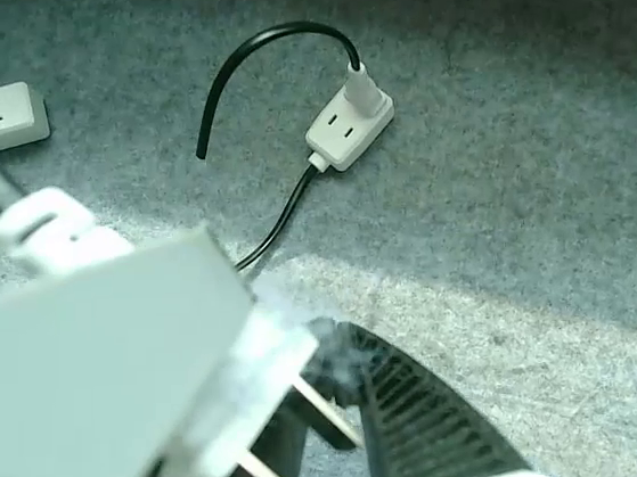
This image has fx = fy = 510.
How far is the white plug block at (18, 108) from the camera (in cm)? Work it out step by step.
True size ~ 3.7 cm
Edge pixels: (13, 83), (25, 142)
Size in the image = sqrt((25 - 13)**2 + (142 - 83)**2) = 60 px
Depth = focal length * true size / size in the image = 510 * 3.7 / 60 = 31.4 cm
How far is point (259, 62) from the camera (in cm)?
31.7
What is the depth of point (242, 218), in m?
0.30
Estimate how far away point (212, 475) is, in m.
0.09
